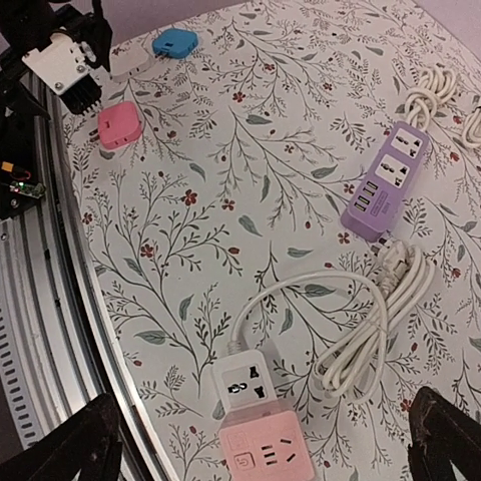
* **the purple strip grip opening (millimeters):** 52
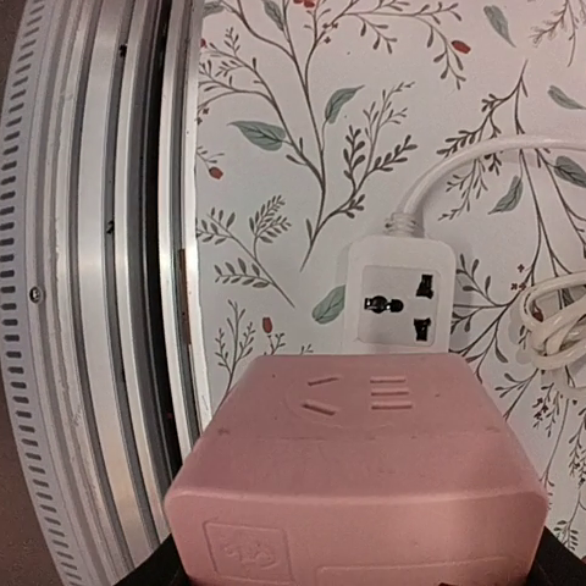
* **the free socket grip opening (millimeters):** 32
